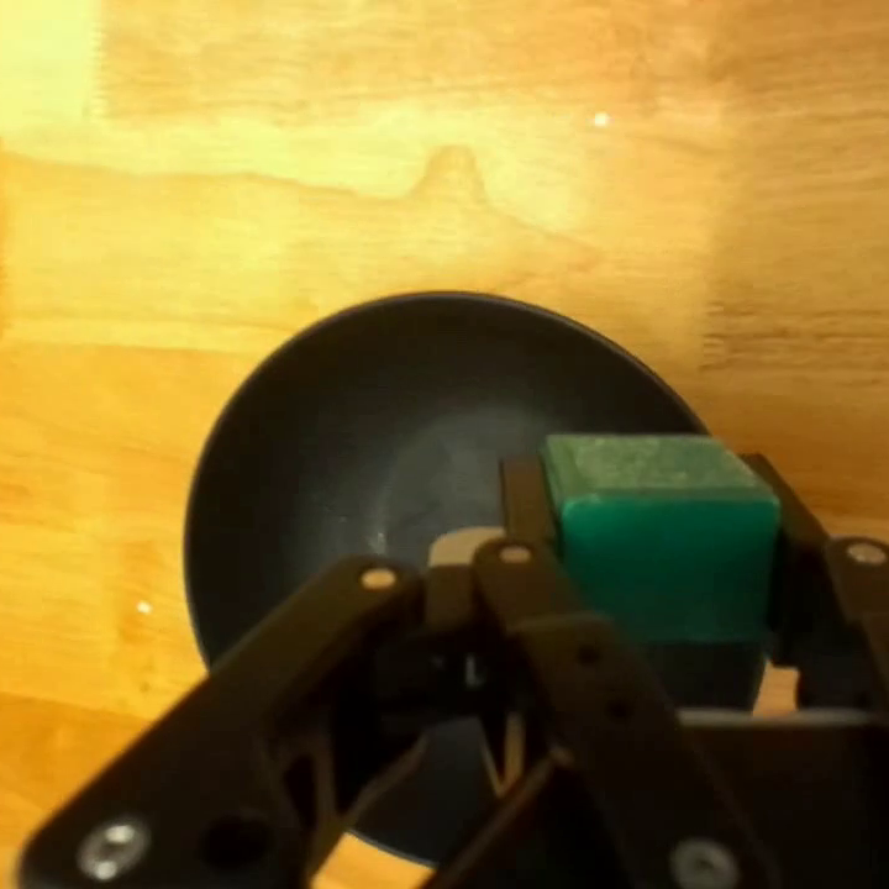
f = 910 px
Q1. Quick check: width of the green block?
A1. 3.4 centimetres

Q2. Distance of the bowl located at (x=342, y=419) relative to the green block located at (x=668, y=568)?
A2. 16.0 centimetres

